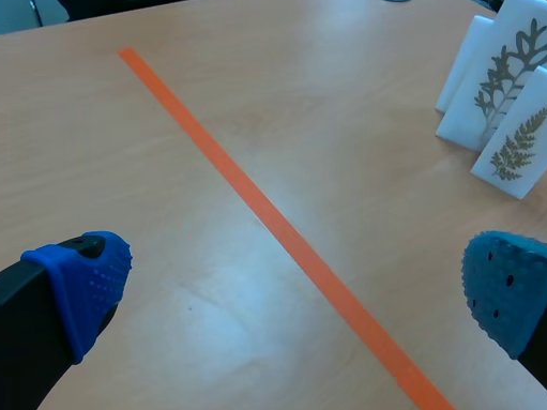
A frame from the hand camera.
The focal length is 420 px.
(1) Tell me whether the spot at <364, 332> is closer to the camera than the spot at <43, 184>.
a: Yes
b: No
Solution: a
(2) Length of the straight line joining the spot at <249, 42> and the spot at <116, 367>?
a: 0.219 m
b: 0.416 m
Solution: b
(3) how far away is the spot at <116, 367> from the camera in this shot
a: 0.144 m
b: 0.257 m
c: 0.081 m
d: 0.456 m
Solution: b
